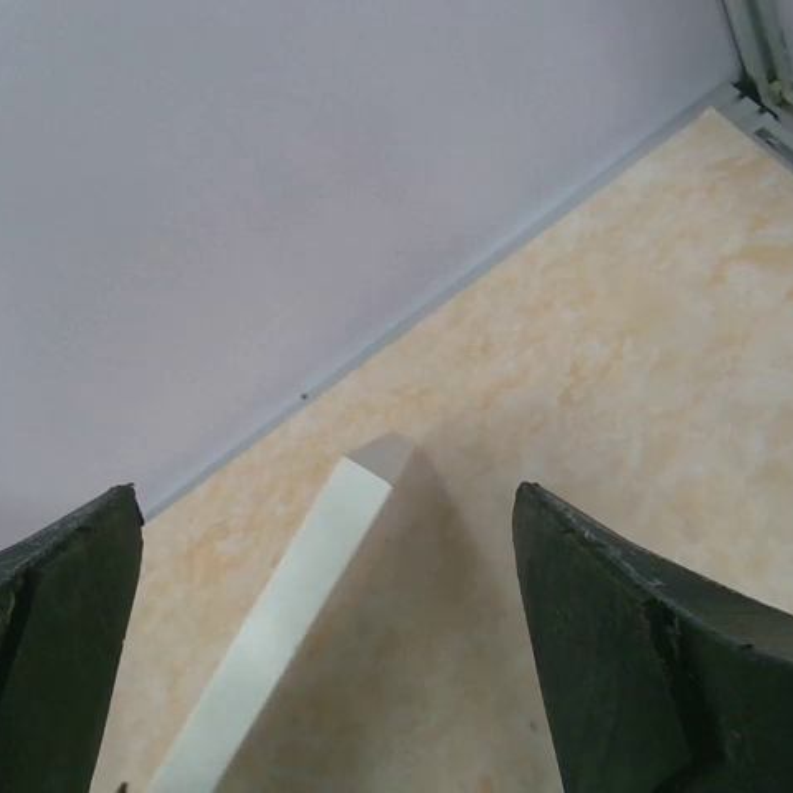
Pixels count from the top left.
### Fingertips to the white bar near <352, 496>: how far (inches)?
About 6.7 inches.

